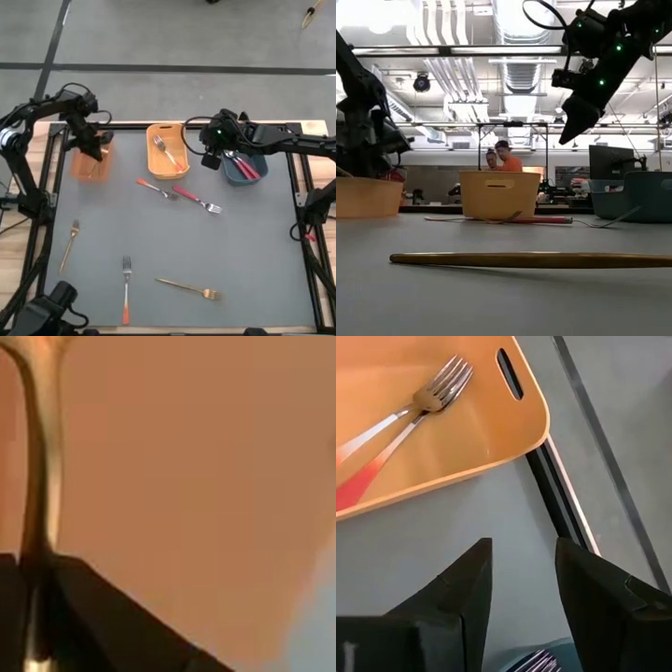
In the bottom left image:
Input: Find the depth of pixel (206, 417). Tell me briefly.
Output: From the lens, pixel (206, 417) is about 18.4 cm away.
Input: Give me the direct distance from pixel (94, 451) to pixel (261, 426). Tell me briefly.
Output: The distance separating pixel (94, 451) and pixel (261, 426) is roughly 5.1 cm.
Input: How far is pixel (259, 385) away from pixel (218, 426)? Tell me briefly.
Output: Pixel (259, 385) and pixel (218, 426) sit about 1.4 cm from each other.
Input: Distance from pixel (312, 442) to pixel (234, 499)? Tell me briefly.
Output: The distance separating pixel (234, 499) and pixel (312, 442) is roughly 2.6 cm.
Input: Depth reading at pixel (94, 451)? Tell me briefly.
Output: Pixel (94, 451) appears at a camera distance of 16.8 cm.
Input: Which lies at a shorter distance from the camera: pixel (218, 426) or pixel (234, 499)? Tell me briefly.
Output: Pixel (218, 426) and pixel (234, 499) differ in depth, and the closer of them is pixel (218, 426).
